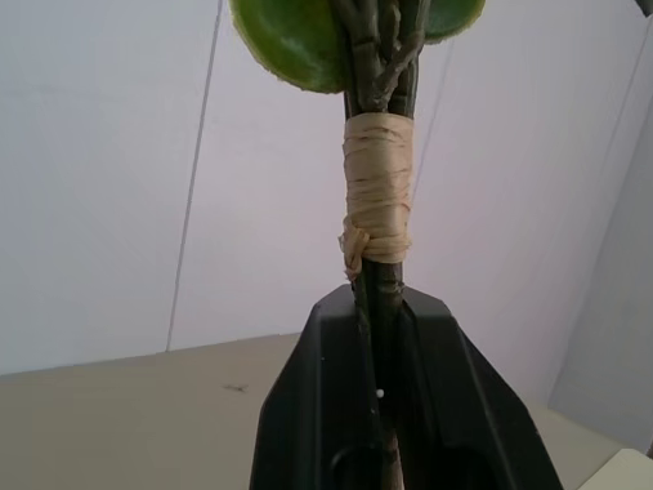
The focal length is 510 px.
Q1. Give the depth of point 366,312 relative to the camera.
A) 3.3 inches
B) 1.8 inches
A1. A

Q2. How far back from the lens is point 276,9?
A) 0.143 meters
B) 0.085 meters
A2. B

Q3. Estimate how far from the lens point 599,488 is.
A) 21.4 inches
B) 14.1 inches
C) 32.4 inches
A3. A

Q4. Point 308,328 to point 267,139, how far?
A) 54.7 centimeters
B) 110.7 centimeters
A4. A

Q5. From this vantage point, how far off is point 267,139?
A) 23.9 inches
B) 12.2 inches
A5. A

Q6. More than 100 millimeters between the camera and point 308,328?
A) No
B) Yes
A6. A

